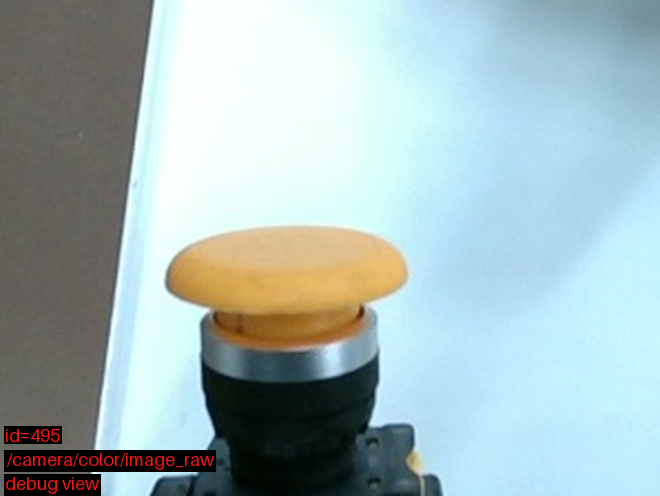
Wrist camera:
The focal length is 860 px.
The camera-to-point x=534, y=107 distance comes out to 0.22 meters.
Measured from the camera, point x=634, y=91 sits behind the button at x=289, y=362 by 0.09 meters.
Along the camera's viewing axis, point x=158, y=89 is 0.22 meters out.
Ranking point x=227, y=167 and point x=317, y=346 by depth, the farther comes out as point x=227, y=167.
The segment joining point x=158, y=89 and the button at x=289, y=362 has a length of 0.11 meters.
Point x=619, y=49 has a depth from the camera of 0.22 meters.
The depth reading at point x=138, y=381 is 0.25 meters.
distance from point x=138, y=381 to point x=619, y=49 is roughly 0.16 meters
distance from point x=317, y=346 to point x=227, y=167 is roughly 0.10 meters
